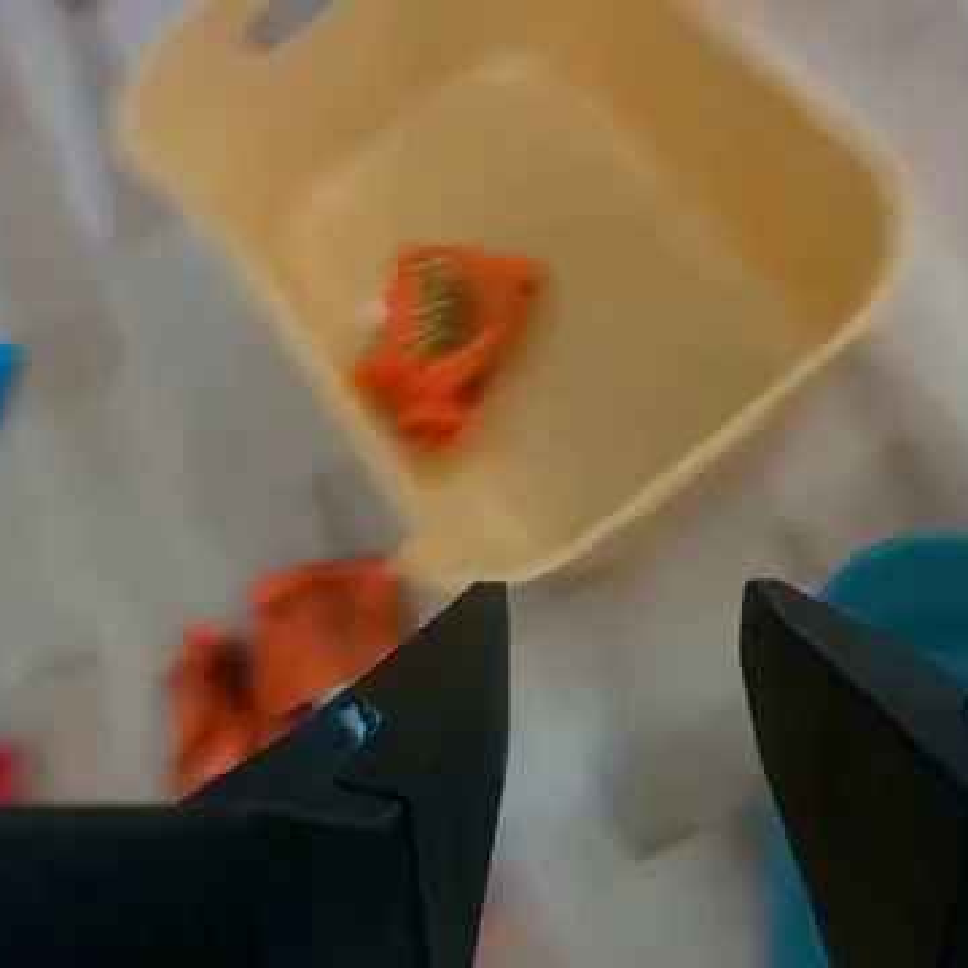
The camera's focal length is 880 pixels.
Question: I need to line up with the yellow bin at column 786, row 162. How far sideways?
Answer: For the fingers to line up with the yellow bin at column 786, row 162, the hand should shift 4.7 cm to the right.

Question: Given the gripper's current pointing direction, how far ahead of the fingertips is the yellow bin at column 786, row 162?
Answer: The approach depth from the fingertips to the yellow bin at column 786, row 162 is about 14.5 cm.

